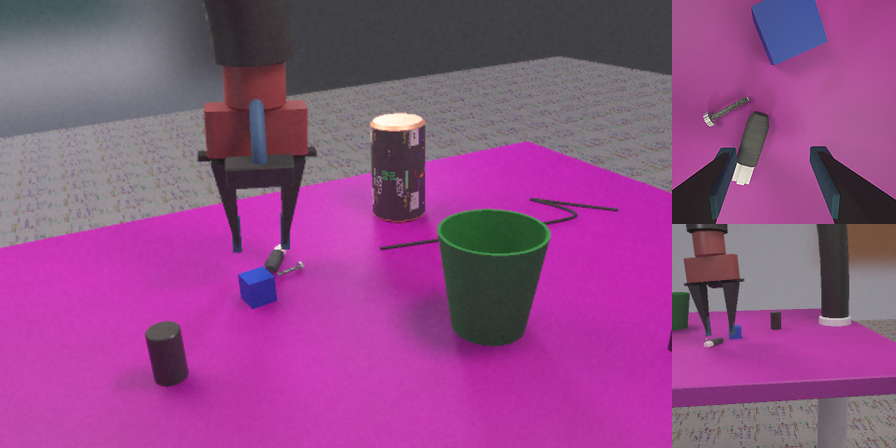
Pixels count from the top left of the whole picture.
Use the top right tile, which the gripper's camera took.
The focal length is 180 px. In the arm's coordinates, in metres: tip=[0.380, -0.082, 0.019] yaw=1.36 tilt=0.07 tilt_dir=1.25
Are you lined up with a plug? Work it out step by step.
Plug: pixel (750, 146)
Where the gripper would land: (770, 139)
Gap right in the picture ≈ -0.014 m
Gap up in the picture ≈ 0.002 m
Picture right, in the arm's axes = (cos(yaw), sin(yaw)) = (cos(1.36), sin(1.36)) = (0.209, 0.978)
Picture up, in the arm's axes = (-sin(yaw), cos(yaw)) = (-0.978, 0.209)
Move = gap right · picture right + gap up · picture up = -0.014 · (0.209, 0.978) + 0.002 · (-0.978, 0.209) = (-0.005, -0.013) m
Goal = tip + move = (0.380, -0.082) + (-0.005, -0.013) = (0.375, -0.095) m
Distance to move = √((-0.005)² + (-0.013)²) = 0.014 m
Lined up (within 0.02 m)? 0.014 < 0.02, so yes
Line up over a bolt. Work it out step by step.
Bolt: pixel (712, 117)
Where the gripper would land: (770, 139)
Gap right in the picture ≈ -0.037 m
Gap up in the picture ≈ 0.020 m
Picture right, in the arm's axes = (cos(yaw), sin(yaw)) = (cos(1.36), sin(1.36)) = (0.209, 0.978)
Picture up, in the arm's axes = (-sin(yaw), cos(yaw)) = (-0.978, 0.209)
Move = gap right · picture right + gap up · picture up = -0.037 · (0.209, 0.978) + 0.020 · (-0.978, 0.209) = (-0.027, -0.032) m
Goal = tip + move = (0.380, -0.082) + (-0.027, -0.032) = (0.353, -0.114) m
Distance to move = √((-0.027)² + (-0.032)²) = 0.042 m
Lined up already (within 0.02 m)? 0.042 ≥ 0.02, so no
